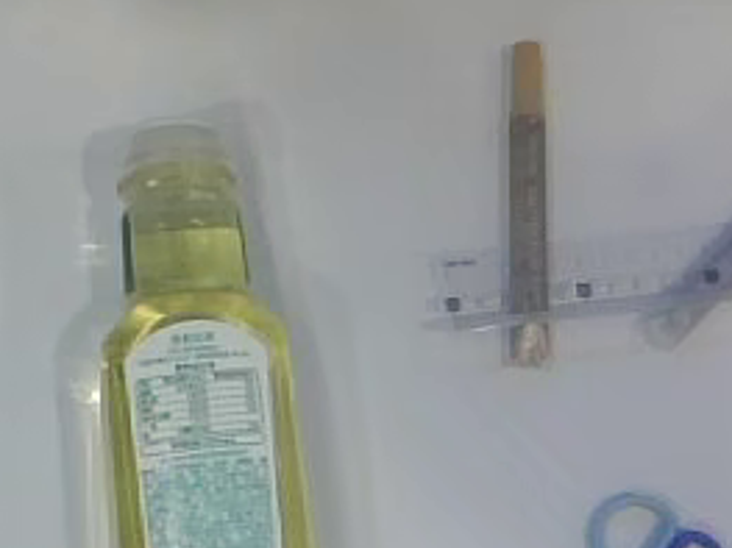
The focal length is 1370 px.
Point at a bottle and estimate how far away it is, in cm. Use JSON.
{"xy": [196, 363], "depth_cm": 42.0}
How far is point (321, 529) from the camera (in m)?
0.473
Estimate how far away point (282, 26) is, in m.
0.528
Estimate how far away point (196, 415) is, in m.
0.415
